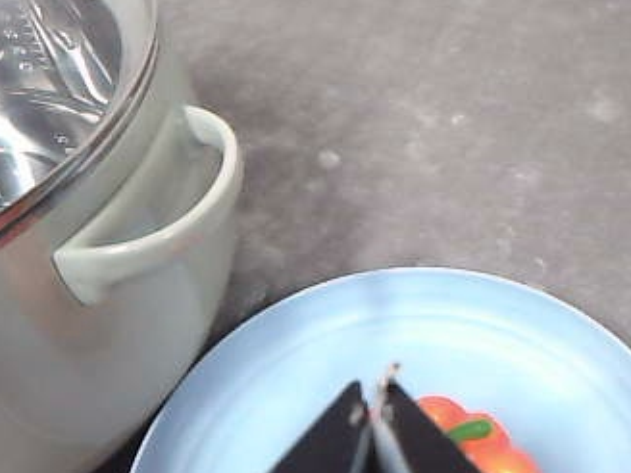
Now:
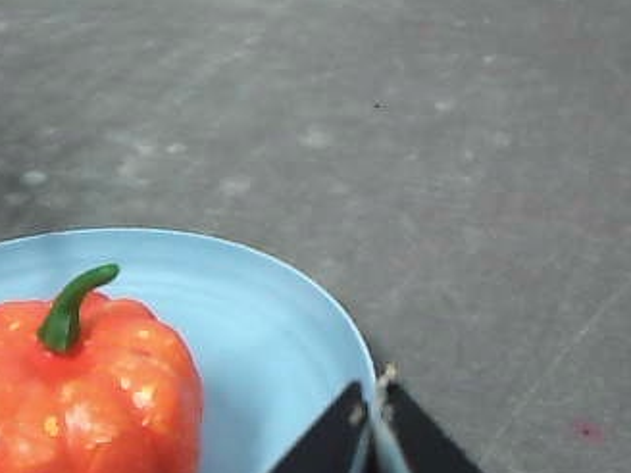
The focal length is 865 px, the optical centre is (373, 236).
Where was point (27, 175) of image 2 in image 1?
[322, 156]
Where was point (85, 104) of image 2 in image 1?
[361, 53]
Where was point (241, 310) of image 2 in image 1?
[556, 363]
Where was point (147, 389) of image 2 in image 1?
out of view
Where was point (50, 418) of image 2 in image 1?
out of view
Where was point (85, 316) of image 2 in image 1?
hidden
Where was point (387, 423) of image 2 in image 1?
on the gripper
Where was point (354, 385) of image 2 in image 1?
on the gripper
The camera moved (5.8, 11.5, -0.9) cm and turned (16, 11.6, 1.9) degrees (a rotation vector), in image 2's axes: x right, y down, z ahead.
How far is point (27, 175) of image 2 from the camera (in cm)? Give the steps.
Match in image 1: (322, 156)
Lens distortion: small
Corrected for the turn = (322, 156) rotated by (-16, -11.6, -1.9) degrees = (140, 407)
Parallax in y = 407 - 175 = 232 px
Pixels from centre = 407 - 236 = 171 px
Depth = (focal length · move down - pixels from centre · move ahead) / parallax = (865 · 11.5 - 171 · (-0.9)) / 232 = (9947.5 - (-153.9)) / 232 = 10101.4 / 232 = 43.5 cm
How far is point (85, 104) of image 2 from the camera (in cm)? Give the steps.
Match in image 1: (361, 53)
Lens distortion: small
Corrected for the turn = (361, 53) rotated by (-16, -11.6, -1.9) degrees = (182, 300)
Parallax in y = 300 - 104 = 196 px
Pixels from centre = 300 - 236 = 64 px
Depth = (focal length · move down - pixels from centre · move ahead) / parallax = (865 · 11.5 - 64 · (-0.9)) / 196 = (9947.5 - (-57.6)) / 196 = 10005.1 / 196 = 51.0 cm
